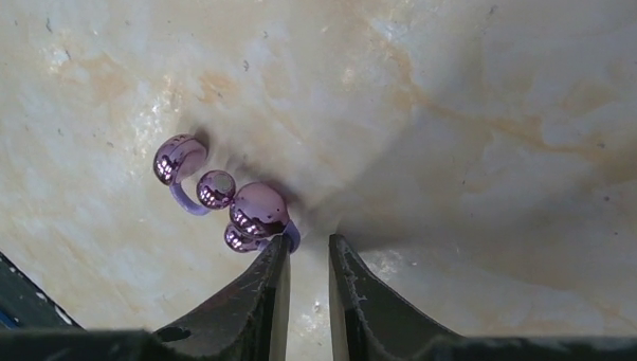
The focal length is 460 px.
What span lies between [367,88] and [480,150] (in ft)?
0.11

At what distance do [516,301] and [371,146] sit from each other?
0.06 m

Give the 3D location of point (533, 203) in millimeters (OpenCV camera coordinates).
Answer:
(55, 6, 115)

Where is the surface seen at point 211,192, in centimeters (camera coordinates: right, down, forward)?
(-3.5, 0.4, 14.9)

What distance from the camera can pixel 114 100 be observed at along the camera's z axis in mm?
166

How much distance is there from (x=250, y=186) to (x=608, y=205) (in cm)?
10.0

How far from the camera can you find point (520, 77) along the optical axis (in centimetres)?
10.3

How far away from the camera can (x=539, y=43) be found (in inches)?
3.86

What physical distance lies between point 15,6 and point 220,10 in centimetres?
9.3

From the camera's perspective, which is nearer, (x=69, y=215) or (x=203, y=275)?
(x=203, y=275)

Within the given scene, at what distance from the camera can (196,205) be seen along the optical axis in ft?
0.53

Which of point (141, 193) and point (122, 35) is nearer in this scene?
point (122, 35)

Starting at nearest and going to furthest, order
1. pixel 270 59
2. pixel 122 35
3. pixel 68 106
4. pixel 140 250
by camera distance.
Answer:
pixel 270 59 < pixel 122 35 < pixel 68 106 < pixel 140 250

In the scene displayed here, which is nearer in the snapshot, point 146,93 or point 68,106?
point 146,93

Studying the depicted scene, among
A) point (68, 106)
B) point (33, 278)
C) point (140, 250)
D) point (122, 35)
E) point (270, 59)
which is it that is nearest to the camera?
point (270, 59)

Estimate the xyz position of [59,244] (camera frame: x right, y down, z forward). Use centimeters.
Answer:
(-13.5, 3.3, 23.8)

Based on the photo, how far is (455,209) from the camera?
0.13 meters

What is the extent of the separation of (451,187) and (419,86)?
29mm

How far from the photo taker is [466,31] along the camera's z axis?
0.10m

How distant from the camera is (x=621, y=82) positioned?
0.10 metres

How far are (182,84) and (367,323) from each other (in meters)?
0.10

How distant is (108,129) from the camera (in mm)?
176

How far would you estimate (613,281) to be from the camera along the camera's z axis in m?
0.12
